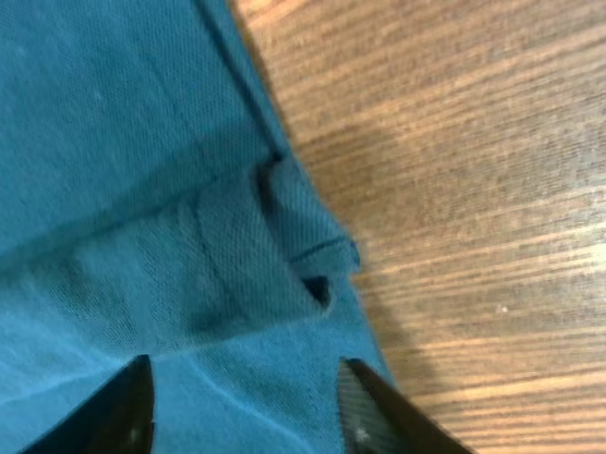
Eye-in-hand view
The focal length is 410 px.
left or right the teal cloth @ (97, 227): left
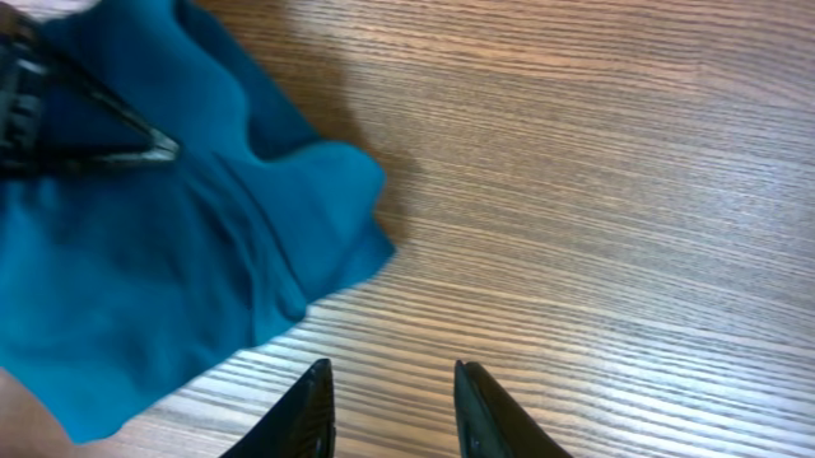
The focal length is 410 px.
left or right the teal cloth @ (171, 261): left
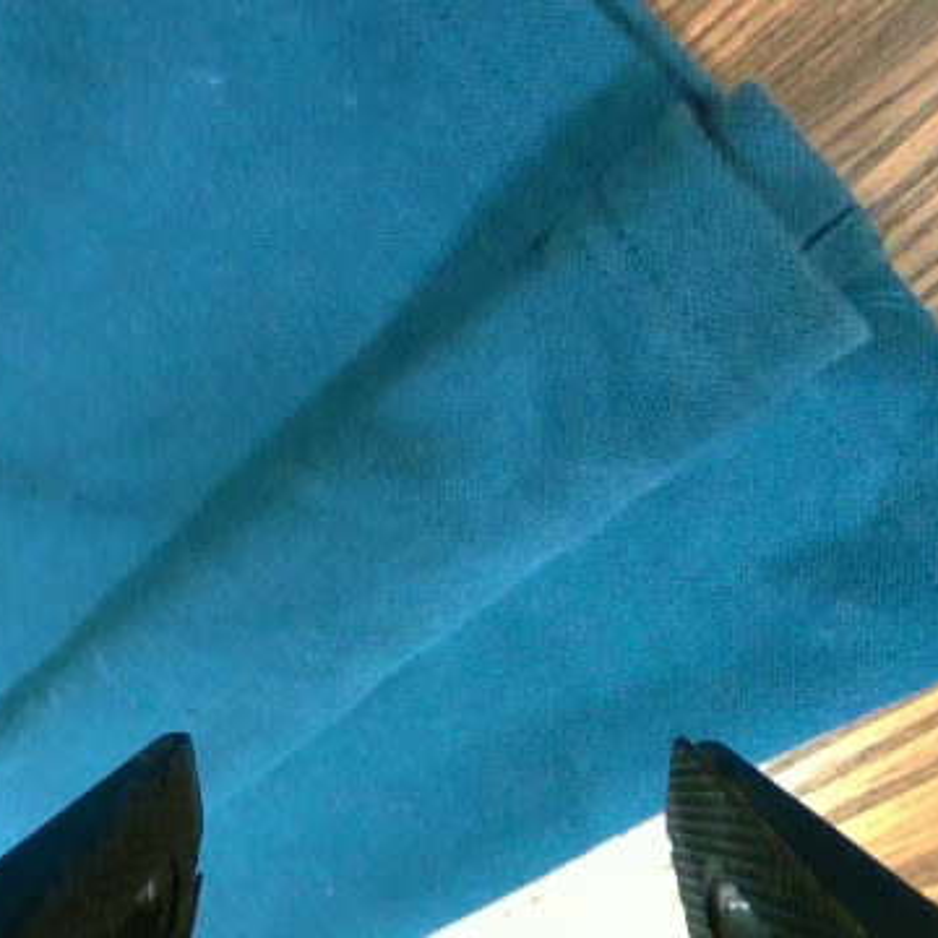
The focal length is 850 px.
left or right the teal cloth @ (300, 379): left
